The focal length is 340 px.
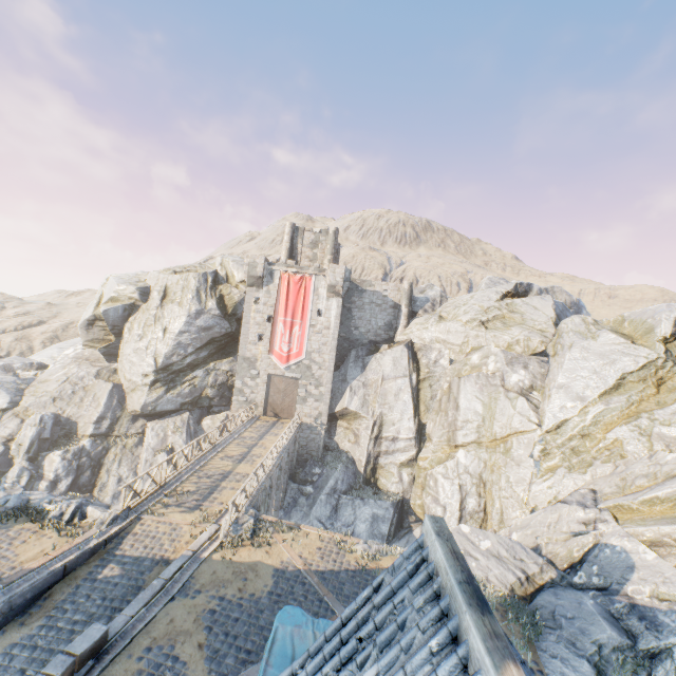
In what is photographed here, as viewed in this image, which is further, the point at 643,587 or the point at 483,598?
the point at 643,587

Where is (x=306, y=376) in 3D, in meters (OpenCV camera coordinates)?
(-2.89, 3.58, 31.34)

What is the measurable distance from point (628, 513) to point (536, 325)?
16.4m

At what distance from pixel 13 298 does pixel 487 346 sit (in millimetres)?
86138

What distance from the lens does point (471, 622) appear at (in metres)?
1.91

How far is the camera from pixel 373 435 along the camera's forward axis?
29016 millimetres

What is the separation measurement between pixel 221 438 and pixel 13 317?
55.2 metres

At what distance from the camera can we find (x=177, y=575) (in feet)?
34.6

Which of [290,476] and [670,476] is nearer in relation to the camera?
[670,476]

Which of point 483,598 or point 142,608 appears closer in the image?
point 483,598

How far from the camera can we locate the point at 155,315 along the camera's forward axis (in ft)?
109

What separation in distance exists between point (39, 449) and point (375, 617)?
36.7 m

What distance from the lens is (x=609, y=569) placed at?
459 inches

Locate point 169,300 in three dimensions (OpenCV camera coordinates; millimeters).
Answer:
(-16962, -3775, 34031)

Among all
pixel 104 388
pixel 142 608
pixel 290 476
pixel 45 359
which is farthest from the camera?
pixel 45 359

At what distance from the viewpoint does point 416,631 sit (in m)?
2.24

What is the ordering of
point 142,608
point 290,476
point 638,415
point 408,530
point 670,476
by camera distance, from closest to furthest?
point 142,608
point 670,476
point 638,415
point 408,530
point 290,476

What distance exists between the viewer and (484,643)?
177 cm

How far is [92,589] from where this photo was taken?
10.3 meters

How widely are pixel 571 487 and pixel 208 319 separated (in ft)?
99.3

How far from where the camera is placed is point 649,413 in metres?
17.5

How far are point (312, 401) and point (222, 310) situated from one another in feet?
41.5

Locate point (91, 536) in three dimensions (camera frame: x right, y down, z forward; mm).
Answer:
(-8580, 6889, 11758)
